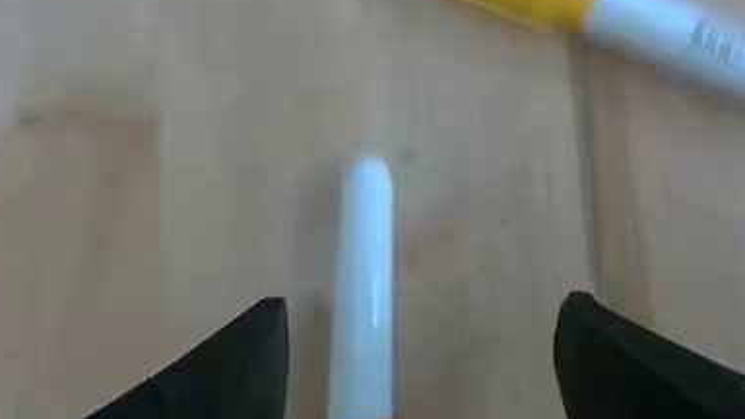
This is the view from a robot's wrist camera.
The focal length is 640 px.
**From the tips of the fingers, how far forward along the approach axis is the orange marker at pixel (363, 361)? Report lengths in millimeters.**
roughly 5 millimeters

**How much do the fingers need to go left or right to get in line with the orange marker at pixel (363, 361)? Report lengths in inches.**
left by 0.5 inches

